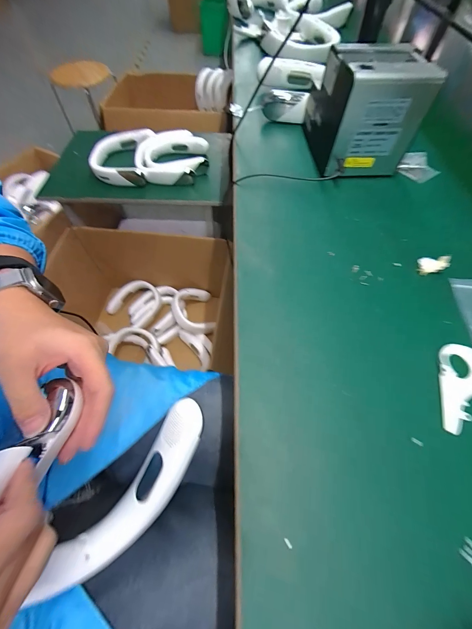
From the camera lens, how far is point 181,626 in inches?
11.64

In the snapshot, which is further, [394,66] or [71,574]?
[394,66]

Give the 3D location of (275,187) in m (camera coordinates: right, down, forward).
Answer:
(0.066, -0.217, 0.442)

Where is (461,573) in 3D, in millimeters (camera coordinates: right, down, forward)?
(177, 203, 231)

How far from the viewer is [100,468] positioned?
33.8 cm

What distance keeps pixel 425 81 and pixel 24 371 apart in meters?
0.560

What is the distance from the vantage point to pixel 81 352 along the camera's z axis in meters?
0.232

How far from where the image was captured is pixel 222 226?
4.259ft

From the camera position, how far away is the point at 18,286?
0.259 meters

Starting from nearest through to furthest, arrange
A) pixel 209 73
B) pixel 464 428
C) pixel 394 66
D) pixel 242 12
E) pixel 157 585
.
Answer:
pixel 464 428
pixel 157 585
pixel 394 66
pixel 242 12
pixel 209 73

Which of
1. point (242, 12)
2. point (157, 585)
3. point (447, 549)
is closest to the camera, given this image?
point (447, 549)

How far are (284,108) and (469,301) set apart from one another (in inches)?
19.68

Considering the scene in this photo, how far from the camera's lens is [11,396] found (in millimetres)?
207

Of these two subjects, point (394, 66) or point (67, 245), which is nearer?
point (394, 66)

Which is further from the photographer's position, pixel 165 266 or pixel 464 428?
pixel 165 266

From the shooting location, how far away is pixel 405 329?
12.61 inches

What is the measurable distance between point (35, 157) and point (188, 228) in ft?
2.702

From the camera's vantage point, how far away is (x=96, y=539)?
1.072 feet

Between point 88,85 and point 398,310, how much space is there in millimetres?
1833

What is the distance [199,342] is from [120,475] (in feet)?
2.399

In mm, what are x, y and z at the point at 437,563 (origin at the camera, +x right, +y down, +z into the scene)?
(165, 202, 239)

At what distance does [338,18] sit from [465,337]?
1.221m

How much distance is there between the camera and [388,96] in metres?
0.351
